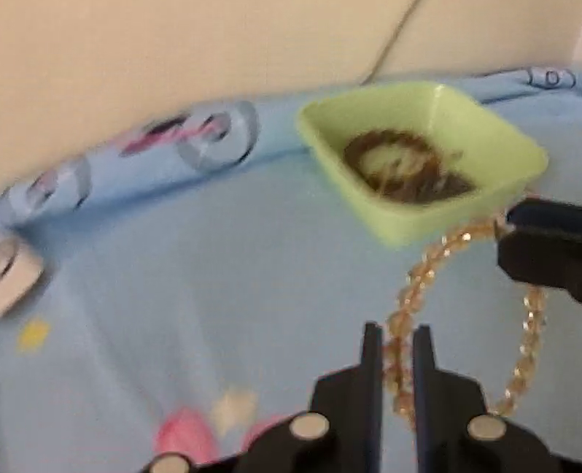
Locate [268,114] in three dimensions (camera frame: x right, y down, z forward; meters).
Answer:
(-0.023, -0.108, 0.393)

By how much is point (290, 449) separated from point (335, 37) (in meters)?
0.396

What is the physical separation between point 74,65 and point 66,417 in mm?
252

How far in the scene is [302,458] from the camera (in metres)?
0.072

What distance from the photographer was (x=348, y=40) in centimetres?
40.5

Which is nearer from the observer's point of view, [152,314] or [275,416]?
[275,416]

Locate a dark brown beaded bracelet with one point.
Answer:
[400,163]

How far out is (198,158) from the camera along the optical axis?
372mm

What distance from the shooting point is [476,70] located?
499 millimetres

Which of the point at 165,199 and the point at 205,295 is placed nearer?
the point at 205,295

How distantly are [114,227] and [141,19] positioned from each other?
0.541 ft

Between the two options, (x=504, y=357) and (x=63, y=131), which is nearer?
(x=504, y=357)

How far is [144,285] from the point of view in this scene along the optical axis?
309mm

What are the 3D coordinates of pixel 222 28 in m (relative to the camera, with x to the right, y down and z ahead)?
(-0.064, -0.172, 0.347)

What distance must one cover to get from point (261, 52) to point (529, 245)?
33.3cm

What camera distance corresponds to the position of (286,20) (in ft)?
1.200

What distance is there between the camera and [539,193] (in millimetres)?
375

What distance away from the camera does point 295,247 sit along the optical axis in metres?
0.335

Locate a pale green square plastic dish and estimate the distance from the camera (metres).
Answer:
(504, 154), 0.368 metres
